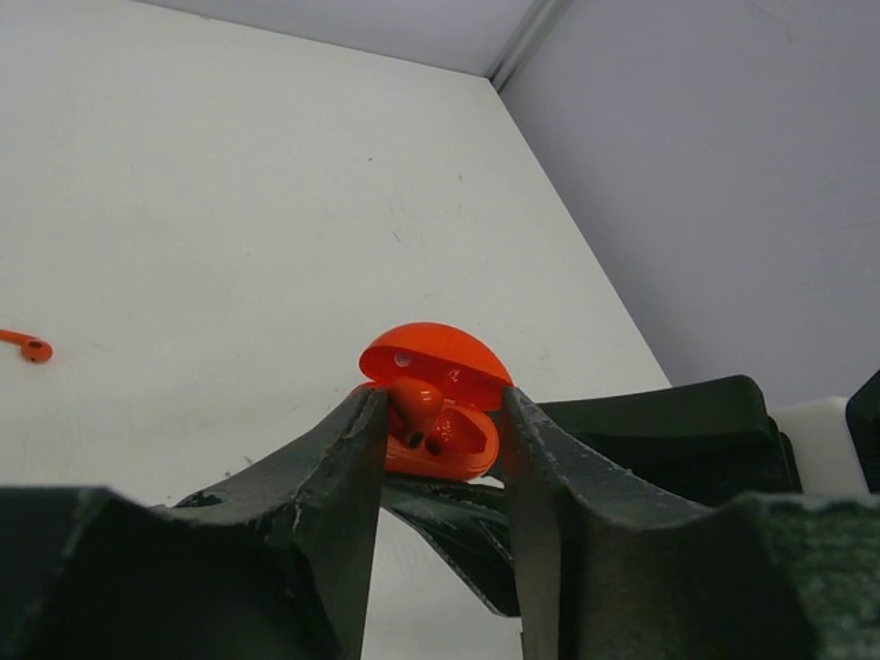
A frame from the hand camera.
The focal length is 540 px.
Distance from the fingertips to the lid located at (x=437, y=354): 13 millimetres.
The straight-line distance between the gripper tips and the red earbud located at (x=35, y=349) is 286 millimetres.
